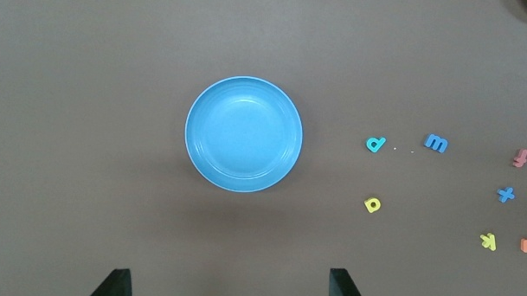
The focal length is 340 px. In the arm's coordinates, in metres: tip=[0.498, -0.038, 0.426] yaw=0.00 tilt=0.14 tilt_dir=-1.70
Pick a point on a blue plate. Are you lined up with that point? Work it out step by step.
Blue plate: pixel (243, 133)
Going straight down, the gripper lands at: (251, 130)
Gap right in the image ≈ -0.012 m
Gap up in the image ≈ -0.006 m
Image right, in the arm's axes = (cos(yaw), sin(yaw)) = (cos(0.00), sin(0.00)) = (1.000, 0.000)
Image up, in the arm's axes = (-sin(yaw), cos(yaw)) = (0.000, 1.000)
Move = gap right × image right + gap up × image up = -0.012 × (1.000, 0.000) + (-0.006) × (0.000, 1.000) = (-0.012, -0.006) m
New position = tip + move = (0.498, -0.038) + (-0.012, -0.006) = (0.486, -0.044) m
Length of the move = √((-0.012)² + (-0.006)²) = 0.013 m
Lined up (within 0.02 m)? 0.013 < 0.02, so yes
